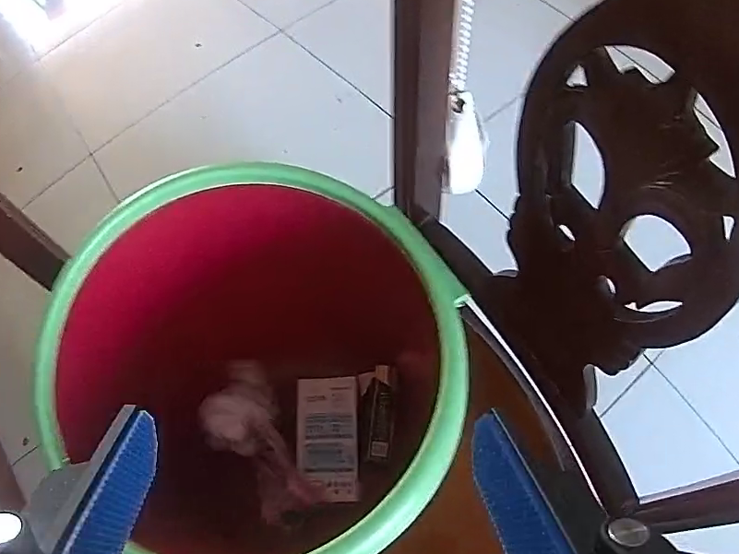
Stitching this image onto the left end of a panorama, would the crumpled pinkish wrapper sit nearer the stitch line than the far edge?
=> No
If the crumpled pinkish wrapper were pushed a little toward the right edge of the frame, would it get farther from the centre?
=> No
